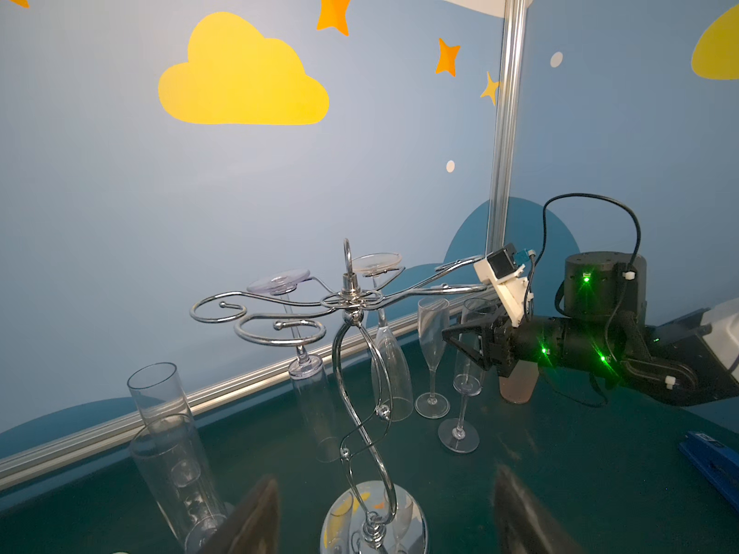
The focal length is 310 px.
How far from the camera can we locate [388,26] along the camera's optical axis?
24.03 inches

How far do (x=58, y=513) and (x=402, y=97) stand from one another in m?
0.876

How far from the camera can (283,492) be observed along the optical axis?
1.476ft

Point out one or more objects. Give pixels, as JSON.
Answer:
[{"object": "clear stemmed wine glass", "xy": [459, 435]}]

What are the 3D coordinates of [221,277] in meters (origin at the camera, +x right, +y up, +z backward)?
(-0.260, -0.005, -0.561)

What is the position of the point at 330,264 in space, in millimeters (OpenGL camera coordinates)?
(-81, 19, -665)

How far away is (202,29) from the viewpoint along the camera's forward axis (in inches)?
18.69

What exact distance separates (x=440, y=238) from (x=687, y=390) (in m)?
0.590

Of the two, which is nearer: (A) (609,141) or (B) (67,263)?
(B) (67,263)

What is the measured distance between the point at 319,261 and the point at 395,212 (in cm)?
20.5

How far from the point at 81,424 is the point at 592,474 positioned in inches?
31.91

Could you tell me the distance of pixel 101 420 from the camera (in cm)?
51.2

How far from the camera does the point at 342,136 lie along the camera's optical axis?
0.612m

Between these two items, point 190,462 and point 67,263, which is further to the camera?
point 67,263

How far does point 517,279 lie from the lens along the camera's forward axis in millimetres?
386

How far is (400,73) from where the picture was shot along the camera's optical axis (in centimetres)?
64.4

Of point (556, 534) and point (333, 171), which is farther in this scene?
point (333, 171)

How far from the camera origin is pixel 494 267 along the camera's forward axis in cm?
38.7
